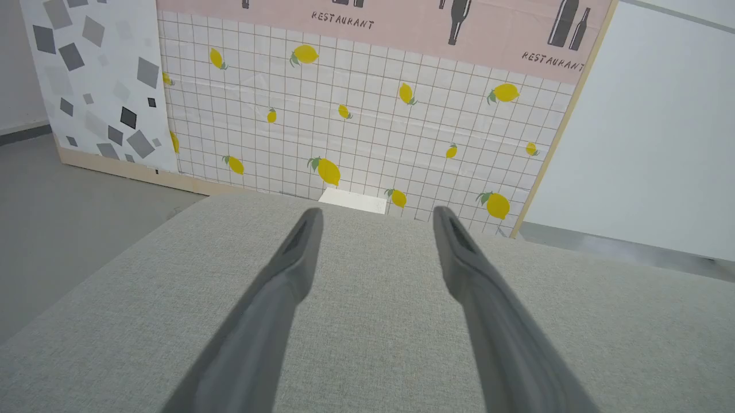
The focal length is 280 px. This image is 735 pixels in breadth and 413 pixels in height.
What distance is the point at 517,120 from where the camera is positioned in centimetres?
82.7

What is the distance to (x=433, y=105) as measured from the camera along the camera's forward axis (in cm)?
83.9

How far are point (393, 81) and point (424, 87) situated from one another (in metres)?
0.091

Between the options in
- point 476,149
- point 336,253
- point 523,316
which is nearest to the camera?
point 523,316

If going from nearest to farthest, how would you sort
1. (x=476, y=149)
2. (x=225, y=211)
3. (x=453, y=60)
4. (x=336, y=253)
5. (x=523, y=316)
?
(x=523, y=316) < (x=336, y=253) < (x=225, y=211) < (x=453, y=60) < (x=476, y=149)

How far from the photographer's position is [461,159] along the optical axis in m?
0.899

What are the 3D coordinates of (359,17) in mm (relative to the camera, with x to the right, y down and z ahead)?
(-16, -491, 759)

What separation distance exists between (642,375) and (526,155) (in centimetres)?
72.9

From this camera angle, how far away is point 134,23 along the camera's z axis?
0.828m

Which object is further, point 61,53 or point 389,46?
point 61,53

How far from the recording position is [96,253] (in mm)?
785

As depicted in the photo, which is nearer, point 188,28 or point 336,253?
point 336,253

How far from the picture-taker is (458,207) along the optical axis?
0.971 meters

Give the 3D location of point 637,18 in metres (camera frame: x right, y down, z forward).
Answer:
(0.844, -0.552, 0.812)

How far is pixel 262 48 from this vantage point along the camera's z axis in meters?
0.825

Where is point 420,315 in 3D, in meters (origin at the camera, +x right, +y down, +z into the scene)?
(0.055, 0.121, 0.280)

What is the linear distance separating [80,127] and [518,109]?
1564 millimetres

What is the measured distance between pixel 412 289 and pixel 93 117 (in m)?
1.334

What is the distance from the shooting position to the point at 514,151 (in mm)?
866

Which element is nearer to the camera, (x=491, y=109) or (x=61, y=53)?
(x=491, y=109)

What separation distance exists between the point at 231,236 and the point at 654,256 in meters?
1.653

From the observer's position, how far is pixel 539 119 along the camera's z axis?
81.8 centimetres

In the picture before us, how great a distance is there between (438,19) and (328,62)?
12.86 inches
